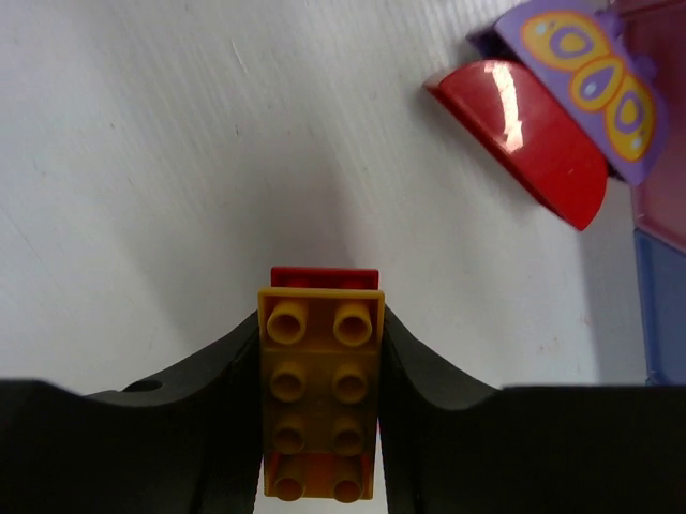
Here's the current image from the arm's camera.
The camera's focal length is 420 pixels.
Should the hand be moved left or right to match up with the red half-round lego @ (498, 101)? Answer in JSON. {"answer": "right"}
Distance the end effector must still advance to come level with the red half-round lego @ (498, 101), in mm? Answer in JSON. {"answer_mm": 26}
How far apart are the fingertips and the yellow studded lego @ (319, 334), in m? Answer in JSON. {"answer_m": 0.039}
